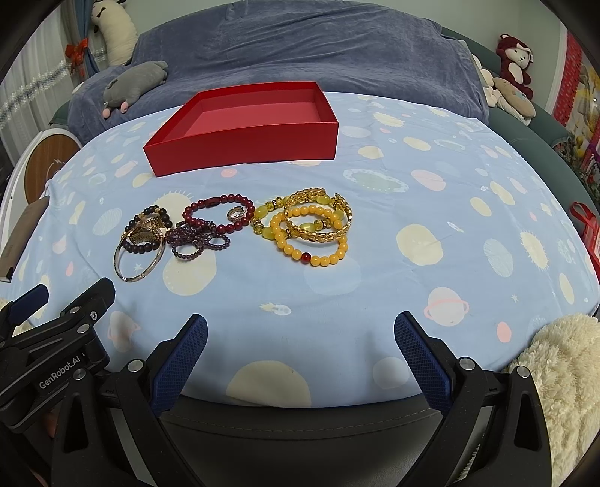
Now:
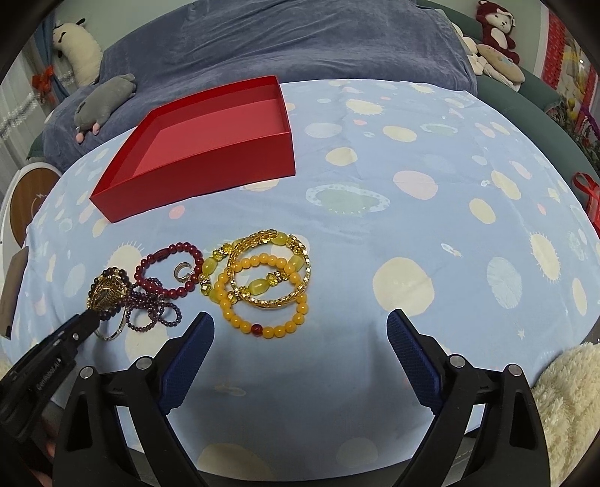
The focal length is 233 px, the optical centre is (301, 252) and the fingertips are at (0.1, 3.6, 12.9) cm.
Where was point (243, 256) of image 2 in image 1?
[293, 207]
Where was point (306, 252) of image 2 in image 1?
[349, 207]
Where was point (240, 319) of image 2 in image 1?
[292, 247]
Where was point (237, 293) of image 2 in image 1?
[288, 230]
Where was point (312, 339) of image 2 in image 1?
[351, 271]
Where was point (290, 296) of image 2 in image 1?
[334, 235]
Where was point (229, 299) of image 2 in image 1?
[282, 233]
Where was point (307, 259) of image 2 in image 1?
[350, 211]
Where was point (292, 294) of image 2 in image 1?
[337, 233]
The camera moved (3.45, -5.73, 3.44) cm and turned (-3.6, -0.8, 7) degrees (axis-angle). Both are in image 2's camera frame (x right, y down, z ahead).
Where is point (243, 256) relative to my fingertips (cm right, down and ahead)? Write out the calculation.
In image 1: (293, 207)
Lens distortion: small
Without the rotation = (293, 207) rotated by (3.6, 0.8, -7) degrees = (290, 193)
Parallax in y = 193 - 256 = -63 px
Pixels from centre = 193 - 252 = -59 px
Depth = (focal length × move down - pixels from centre × move ahead) / parallax = (233 × (-5.73) - (-59) × 3.44) / (-63) = (-1335.09 - (-202.96)) / (-63) = -1132.13 / (-63) = 18.0 cm
Right of the camera = (x - centre x) × depth / focal length = (243 - 301) × 18.0 / 233 = -4.5 cm
Down from the camera = (y - centre y) × depth / focal length = (256 - 252) × 18.0 / 233 = 0.3 cm
Offset = (right, down, depth) - fingertips = (-4.5, 0.3, 18.0) - (0.1, 3.6, 12.9) = (-4.6, -3.3, 5.1) cm
Is that point where the fingertips would close? no
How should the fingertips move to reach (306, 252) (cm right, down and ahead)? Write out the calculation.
In image 1: (349, 207)
Lens distortion: small
Without the rotation = (349, 207) rotated by (3.6, 0.8, -7) degrees = (346, 186)
Parallax in y = 186 - 252 = -66 px
Pixels from centre = 186 - 252 = -66 px
Depth = (focal length × move down - pixels from centre × move ahead) / parallax = (233 × (-5.73) - (-66) × 3.44) / (-66) = (-1335.09 - (-227.04)) / (-66) = -1108.05 / (-66) = 16.8 cm
Right of the camera = (x - centre x) × depth / focal length = (306 - 301) × 16.8 / 233 = 0.4 cm
Down from the camera = (y - centre y) × depth / focal length = (252 - 252) × 16.8 / 233 = 0.0 cm
Offset = (right, down, depth) - fingertips = (0.4, 0.0, 16.8) - (0.1, 3.6, 12.9) = (0.3, -3.6, 3.9) cm
Is that point where the fingertips would close? no
